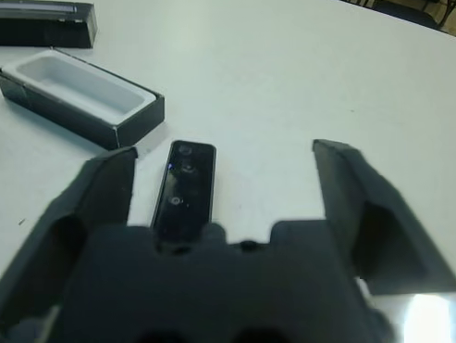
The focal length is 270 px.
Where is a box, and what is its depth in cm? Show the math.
Pixel: (64, 112)
Edges: (8, 63), (151, 130)
Apparent size = √((151 − 8)² + (130 − 63)²) = 158 px
Physical size ≈ 10.7 cm
Distance from the camera = focal length × physical size ÷ apparent size = 270 × 10.7 ÷ 158 = 18.3 cm
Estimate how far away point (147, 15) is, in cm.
35.1
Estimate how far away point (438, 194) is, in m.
0.192
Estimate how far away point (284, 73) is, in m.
0.287
